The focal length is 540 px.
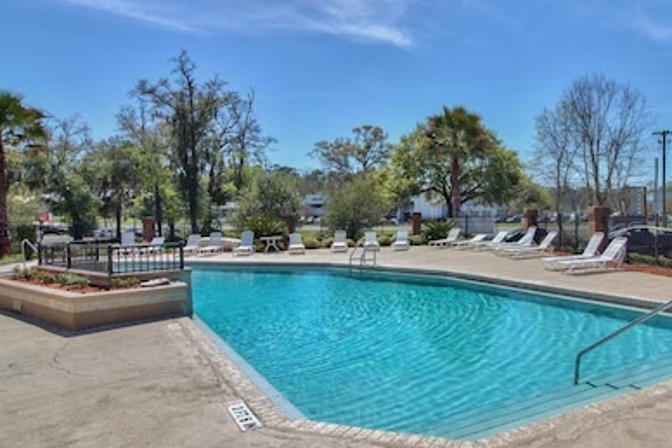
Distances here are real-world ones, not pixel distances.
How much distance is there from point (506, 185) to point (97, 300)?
27623mm

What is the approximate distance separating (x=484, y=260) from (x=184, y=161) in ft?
70.5

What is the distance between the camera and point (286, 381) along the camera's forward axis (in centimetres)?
683

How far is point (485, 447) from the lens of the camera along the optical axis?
11.8 ft

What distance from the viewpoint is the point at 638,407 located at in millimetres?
4106

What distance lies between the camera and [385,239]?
24560 mm

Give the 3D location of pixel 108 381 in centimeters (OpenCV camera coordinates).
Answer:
(-222, 157, 573)

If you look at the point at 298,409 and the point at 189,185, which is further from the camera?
the point at 189,185

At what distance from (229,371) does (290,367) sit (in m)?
1.63

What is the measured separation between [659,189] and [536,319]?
4507 cm

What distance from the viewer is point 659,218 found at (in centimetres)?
2170

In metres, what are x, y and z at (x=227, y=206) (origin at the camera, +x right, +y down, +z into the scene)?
(-7.48, -1.21, 39.98)

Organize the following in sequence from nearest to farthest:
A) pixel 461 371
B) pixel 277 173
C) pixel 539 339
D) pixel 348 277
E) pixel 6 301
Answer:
pixel 461 371 → pixel 539 339 → pixel 6 301 → pixel 348 277 → pixel 277 173

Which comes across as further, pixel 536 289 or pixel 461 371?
pixel 536 289

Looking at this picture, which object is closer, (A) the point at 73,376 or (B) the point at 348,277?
(A) the point at 73,376

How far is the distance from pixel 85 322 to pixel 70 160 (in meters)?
34.3

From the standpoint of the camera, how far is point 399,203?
34422mm

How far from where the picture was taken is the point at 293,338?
9.12 meters

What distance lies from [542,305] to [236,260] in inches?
443

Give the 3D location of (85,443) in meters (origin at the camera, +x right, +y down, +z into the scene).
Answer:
(-1.77, 1.59, 4.17)

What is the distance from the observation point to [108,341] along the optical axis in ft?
24.9

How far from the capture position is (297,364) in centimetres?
758

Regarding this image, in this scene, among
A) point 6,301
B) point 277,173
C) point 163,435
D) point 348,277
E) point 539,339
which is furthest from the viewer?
point 277,173
